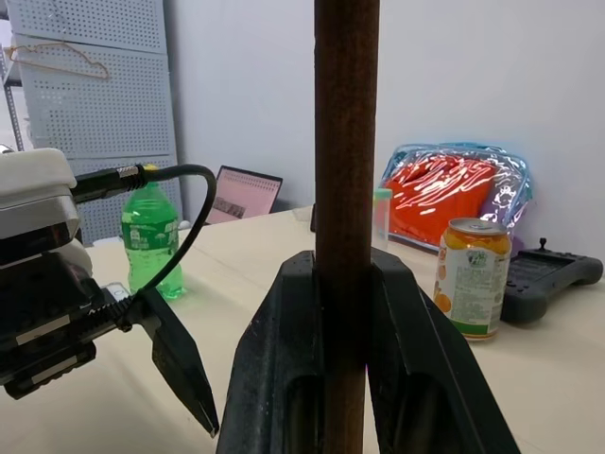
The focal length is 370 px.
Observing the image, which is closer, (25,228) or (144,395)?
(25,228)

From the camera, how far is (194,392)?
16.1 centimetres

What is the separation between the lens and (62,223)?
130 millimetres

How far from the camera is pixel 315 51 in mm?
73

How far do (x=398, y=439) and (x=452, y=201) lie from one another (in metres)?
0.615

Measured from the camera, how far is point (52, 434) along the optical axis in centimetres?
25.4

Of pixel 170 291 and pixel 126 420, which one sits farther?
pixel 170 291

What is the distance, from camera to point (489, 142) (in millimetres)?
619

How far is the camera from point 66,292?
159mm

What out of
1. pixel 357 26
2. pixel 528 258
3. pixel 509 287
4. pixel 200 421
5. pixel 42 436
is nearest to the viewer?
pixel 357 26

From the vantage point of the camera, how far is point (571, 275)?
472 millimetres

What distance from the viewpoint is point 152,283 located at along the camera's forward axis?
23.6 cm

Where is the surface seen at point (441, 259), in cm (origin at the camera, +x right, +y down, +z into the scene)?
(14.9, 3.3, 38.3)

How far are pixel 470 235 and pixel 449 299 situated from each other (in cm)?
7.3

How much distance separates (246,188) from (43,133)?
706mm

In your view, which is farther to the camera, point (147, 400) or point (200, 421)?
point (147, 400)

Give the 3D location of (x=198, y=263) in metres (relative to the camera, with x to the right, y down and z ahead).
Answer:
(-0.152, 0.054, 0.570)

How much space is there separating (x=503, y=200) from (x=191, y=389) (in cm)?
57.6

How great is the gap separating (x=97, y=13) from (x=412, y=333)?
150.6 centimetres

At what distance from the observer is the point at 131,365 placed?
0.327 metres

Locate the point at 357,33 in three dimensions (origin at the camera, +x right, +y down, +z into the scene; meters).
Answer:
(0.011, -0.036, 0.068)

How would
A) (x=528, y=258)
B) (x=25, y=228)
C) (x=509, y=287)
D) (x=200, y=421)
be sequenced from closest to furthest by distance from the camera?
1. (x=25, y=228)
2. (x=200, y=421)
3. (x=509, y=287)
4. (x=528, y=258)

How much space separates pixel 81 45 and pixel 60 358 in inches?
53.07
